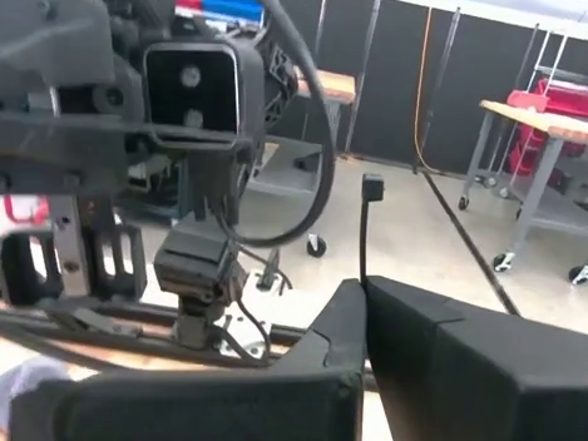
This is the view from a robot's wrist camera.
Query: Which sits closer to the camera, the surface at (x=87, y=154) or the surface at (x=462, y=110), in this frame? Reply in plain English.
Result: The surface at (x=87, y=154) is nearer the lens.
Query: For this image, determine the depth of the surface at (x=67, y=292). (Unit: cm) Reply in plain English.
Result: Close to 19.2cm.
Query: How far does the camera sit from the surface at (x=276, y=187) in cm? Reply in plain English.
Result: Roughly 237.4cm from the viewpoint.
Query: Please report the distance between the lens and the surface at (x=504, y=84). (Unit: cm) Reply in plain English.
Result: It's about 391.0cm away.
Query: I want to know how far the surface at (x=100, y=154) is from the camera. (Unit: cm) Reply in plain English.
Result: The depth is 16.3cm.
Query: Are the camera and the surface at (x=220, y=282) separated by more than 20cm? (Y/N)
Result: Y
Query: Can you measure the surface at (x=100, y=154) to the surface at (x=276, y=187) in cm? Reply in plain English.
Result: My estimate is 221.7cm.
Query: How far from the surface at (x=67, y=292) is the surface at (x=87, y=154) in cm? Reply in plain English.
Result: 7.0cm
